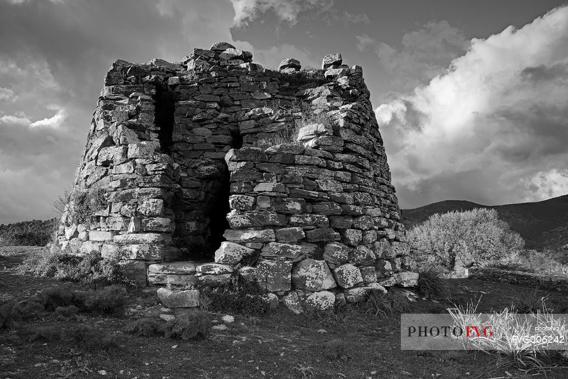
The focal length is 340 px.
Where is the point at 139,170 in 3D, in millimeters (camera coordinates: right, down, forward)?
(-2830, -371, 6730)

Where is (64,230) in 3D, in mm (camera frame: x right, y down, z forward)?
(-5044, 932, 7910)

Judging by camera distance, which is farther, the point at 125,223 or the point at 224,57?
the point at 224,57

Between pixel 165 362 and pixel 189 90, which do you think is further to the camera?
pixel 189 90

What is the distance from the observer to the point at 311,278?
19.5 feet

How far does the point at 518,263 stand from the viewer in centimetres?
1822

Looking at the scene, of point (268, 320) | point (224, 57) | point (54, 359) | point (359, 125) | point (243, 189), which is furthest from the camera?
point (224, 57)

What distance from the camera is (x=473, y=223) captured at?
22500mm

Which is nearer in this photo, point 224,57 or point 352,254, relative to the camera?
point 352,254

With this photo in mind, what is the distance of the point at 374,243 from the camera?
274 inches

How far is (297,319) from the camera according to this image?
5.52 m

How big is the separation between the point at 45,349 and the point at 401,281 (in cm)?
603

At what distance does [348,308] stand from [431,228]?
1904 centimetres

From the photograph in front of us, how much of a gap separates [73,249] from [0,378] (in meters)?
4.62

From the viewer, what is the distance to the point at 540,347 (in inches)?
178

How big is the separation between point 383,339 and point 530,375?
5.93 ft

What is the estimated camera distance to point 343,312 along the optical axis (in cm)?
594

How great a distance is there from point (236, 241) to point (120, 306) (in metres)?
2.03

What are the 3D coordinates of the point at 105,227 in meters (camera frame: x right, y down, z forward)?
(-3.47, 0.73, 6.68)

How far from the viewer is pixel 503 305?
787cm

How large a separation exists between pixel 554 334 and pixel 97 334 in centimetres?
613

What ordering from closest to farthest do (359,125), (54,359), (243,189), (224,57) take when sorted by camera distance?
(54,359)
(243,189)
(359,125)
(224,57)

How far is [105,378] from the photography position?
3.33 metres
